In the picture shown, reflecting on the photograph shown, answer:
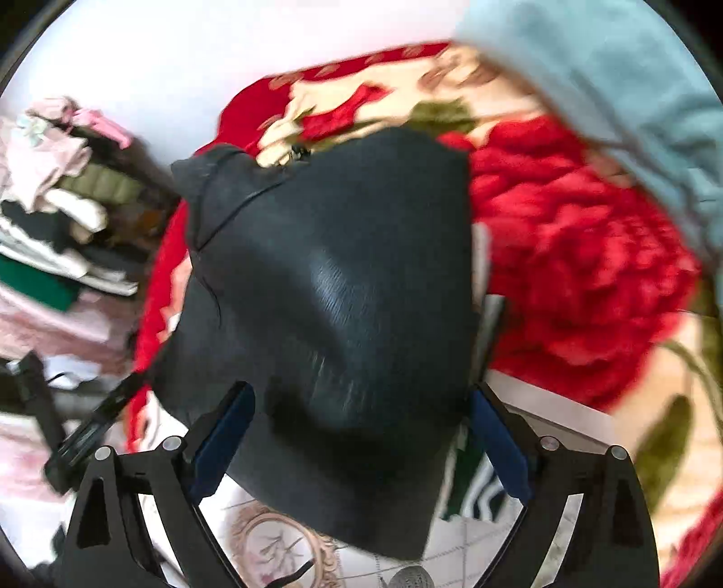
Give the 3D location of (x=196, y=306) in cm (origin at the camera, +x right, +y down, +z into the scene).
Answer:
(-9.3, 0.0, 13.5)

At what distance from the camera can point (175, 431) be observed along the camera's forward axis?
0.42 m

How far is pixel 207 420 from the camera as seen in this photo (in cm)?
7.6

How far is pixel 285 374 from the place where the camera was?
0.11 metres

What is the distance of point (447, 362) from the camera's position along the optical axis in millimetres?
102

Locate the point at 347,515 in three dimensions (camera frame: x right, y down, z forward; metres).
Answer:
(-0.006, 0.088, 0.093)

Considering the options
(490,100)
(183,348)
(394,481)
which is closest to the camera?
(394,481)

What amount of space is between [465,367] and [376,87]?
0.60 metres

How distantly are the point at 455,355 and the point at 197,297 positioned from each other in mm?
135

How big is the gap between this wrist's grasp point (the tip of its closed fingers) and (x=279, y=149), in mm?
579

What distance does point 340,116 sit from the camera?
0.47 m

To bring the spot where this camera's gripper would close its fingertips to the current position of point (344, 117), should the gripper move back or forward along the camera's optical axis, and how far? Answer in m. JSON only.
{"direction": "forward", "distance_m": 0.336}

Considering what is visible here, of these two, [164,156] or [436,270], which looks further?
[164,156]

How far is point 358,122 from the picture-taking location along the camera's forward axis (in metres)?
0.45

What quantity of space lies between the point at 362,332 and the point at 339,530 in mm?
90

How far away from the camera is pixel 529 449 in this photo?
6.2 centimetres

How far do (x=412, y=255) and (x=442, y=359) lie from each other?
0.136 feet

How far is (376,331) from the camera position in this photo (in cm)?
9.8

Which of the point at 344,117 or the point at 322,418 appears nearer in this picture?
the point at 322,418

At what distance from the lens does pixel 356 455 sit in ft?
0.32

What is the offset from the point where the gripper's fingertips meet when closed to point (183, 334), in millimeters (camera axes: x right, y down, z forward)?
(-108, -20, 11)

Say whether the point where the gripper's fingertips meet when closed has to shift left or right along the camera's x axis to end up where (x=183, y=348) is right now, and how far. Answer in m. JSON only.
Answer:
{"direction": "left", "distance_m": 0.109}

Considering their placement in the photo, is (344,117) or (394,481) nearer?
(394,481)

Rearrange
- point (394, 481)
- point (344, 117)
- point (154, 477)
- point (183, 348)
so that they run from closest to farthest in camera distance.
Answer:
1. point (154, 477)
2. point (394, 481)
3. point (183, 348)
4. point (344, 117)

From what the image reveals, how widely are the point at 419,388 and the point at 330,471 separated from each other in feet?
0.16

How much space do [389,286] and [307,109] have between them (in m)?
0.65

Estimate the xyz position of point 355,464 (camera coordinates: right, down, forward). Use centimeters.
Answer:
(-0.3, 6.2, 9.6)
